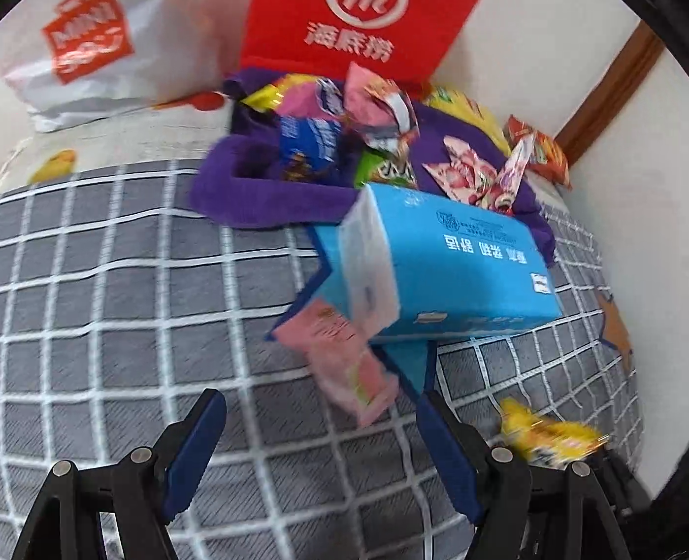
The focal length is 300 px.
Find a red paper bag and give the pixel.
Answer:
(355, 22)

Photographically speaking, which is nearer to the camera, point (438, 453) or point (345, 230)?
point (438, 453)

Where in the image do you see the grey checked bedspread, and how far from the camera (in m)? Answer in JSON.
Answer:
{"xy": [104, 316], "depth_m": 0.132}

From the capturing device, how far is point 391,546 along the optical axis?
118 mm

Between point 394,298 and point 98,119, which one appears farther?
point 98,119

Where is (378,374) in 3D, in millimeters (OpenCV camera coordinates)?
(16, 43, 135)

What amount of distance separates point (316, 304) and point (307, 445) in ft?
0.260

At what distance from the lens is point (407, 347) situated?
19.0cm

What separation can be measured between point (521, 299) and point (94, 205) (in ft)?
0.978

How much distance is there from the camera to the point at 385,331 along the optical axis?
0.500 ft

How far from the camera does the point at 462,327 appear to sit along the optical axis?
0.170 meters

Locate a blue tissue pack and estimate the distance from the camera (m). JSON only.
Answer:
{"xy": [449, 273], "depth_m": 0.154}

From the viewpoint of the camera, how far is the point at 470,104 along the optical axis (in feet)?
1.295

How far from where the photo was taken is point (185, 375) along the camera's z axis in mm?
137

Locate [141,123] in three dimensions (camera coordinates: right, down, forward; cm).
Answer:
(-19.4, -16.3, 22.1)

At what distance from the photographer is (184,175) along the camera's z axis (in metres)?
0.192

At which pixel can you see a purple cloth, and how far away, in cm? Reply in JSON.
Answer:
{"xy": [252, 193], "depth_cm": 16.8}

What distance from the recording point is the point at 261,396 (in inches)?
5.74

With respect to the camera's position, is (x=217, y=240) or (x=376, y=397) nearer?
(x=376, y=397)

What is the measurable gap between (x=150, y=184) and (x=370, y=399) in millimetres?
203

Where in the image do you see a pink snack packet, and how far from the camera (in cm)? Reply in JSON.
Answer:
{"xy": [341, 361], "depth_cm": 14.0}

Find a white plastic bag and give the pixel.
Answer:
[89,54]

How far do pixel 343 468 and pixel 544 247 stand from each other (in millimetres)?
305
